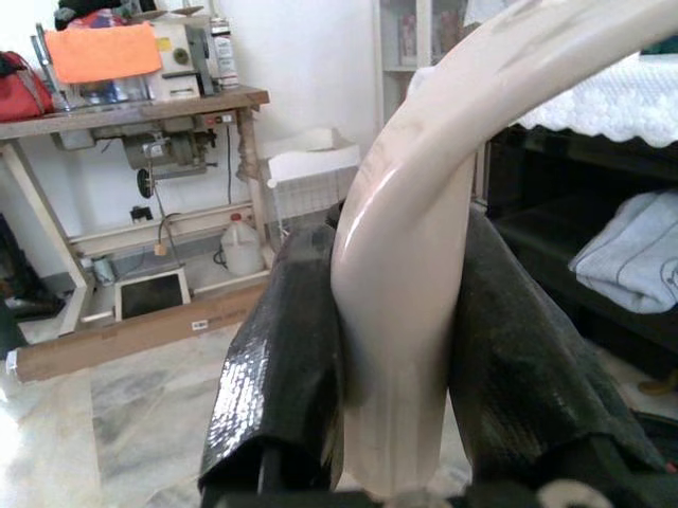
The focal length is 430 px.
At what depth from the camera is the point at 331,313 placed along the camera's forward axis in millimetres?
64

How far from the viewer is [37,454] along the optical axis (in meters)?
1.014

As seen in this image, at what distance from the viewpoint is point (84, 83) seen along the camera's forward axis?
1187mm

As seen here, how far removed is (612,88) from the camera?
681 mm

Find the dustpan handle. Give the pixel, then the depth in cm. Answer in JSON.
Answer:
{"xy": [397, 287], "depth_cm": 6.2}

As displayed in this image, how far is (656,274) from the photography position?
23.74 inches

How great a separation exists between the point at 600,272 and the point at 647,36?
698 mm

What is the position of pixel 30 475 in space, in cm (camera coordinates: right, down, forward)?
(-69.5, 52.1, 96.6)

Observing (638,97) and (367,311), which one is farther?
(638,97)

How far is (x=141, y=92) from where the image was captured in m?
1.336

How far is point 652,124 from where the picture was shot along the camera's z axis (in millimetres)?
644

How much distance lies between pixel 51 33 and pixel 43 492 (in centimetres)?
110.7

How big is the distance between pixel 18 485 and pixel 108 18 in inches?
52.68

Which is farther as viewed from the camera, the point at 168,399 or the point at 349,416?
the point at 168,399

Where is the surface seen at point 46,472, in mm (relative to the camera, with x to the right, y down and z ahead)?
(-661, 516, 968)

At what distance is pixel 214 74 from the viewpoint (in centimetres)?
136.9

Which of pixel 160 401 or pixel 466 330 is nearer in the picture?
pixel 466 330

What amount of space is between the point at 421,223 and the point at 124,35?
4.612 feet
